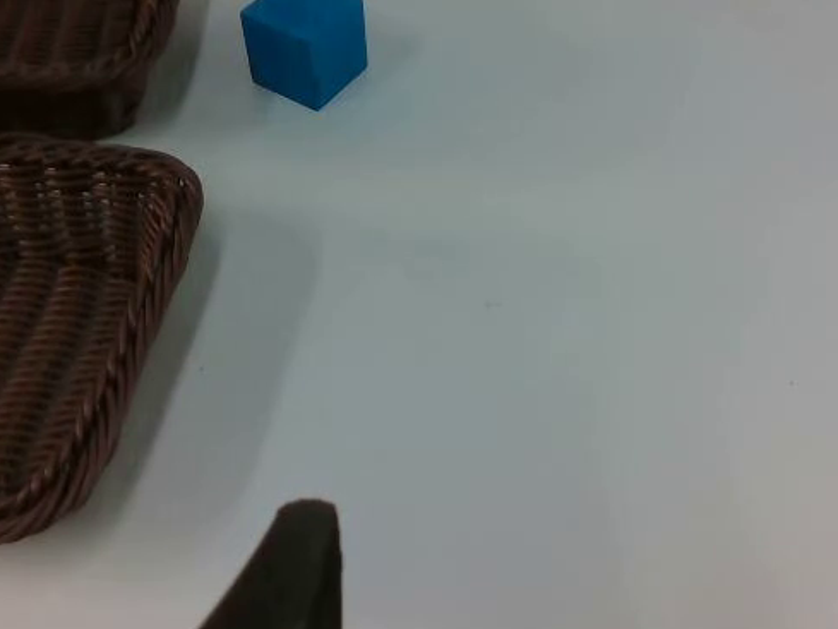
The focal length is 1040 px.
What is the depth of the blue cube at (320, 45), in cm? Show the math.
Actual size ≈ 7.6 cm
Endpoints: (242, 12), (365, 64)
Size in the image = √((365 − 242)² + (64 − 12)²) = 134 px
Distance from the camera = focal length × actual size ÷ size in the image = 1040 × 7.6 ÷ 134 = 59.0 cm
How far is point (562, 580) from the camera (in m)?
0.401
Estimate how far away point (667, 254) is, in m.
0.505
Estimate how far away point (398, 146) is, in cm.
56.5
